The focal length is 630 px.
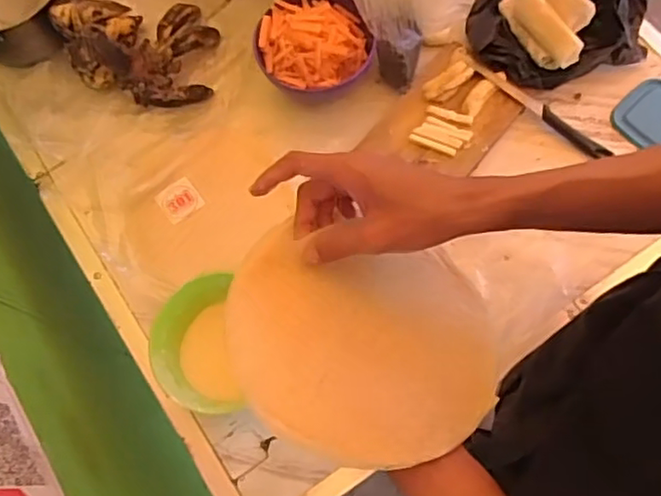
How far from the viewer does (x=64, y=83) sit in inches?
32.98

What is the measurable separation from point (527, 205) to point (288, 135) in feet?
1.487

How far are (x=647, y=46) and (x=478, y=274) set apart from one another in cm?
39.5

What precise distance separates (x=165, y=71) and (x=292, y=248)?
0.444 meters

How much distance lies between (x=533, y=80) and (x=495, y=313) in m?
0.307

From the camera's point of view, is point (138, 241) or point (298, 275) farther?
point (138, 241)

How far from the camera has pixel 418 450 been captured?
43.7 centimetres

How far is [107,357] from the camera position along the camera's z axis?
97.0 centimetres

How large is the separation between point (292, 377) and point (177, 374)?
28.0 cm

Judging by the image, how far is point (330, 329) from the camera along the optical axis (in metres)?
0.478

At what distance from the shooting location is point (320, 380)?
0.451m

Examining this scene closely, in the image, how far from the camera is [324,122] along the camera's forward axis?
2.772 feet

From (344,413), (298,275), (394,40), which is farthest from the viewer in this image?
(394,40)

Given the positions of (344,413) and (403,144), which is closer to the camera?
(344,413)

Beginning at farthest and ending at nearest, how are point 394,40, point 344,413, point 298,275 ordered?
1. point 394,40
2. point 298,275
3. point 344,413

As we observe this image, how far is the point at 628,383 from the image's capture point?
1.184 ft

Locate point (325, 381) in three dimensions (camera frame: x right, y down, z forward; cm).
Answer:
(-0.3, 9.7, 45.2)

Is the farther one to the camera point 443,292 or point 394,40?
point 394,40

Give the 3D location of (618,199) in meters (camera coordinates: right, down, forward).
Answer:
(0.200, -0.033, 0.433)

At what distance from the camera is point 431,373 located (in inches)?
18.74

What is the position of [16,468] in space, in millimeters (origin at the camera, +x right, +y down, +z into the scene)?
(-275, 194, 552)

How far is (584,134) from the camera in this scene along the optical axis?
0.794m

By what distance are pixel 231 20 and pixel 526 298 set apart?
1.764 ft
